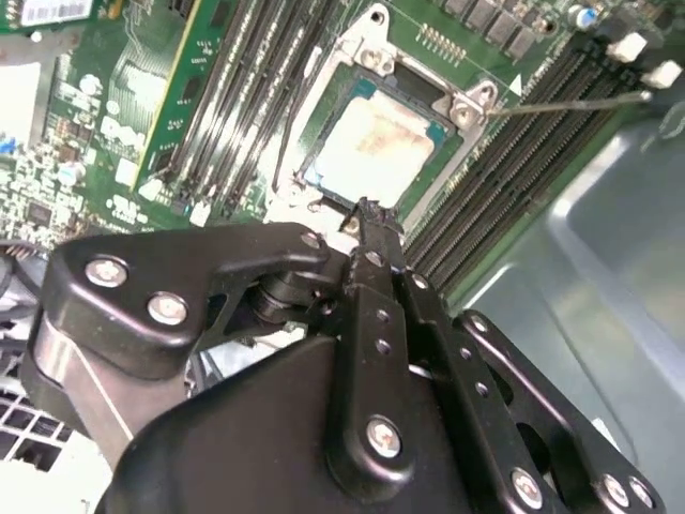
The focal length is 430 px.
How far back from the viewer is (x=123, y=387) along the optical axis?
63 millimetres

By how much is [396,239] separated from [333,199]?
65mm

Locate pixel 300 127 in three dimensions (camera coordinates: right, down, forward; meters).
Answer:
(-0.018, -0.056, 0.189)

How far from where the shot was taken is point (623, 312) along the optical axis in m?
0.155

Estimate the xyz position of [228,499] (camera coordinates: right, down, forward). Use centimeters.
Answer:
(-1.3, 2.9, 5.0)

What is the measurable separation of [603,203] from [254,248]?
0.540 feet

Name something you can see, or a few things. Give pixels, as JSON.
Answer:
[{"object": "thin wire lever", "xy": [571, 106]}]

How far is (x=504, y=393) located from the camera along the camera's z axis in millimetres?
105

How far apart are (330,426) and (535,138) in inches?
6.85

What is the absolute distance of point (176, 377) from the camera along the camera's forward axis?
0.229 feet

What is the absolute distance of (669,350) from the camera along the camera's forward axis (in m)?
0.135

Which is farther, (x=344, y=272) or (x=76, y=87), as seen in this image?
(x=76, y=87)

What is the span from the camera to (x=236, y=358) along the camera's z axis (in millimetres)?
285

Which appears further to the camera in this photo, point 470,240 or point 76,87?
point 470,240

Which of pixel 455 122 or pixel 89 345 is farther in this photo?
pixel 455 122

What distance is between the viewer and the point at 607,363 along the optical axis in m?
0.151

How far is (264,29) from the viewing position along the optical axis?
0.548 ft

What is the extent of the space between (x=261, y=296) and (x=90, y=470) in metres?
0.170
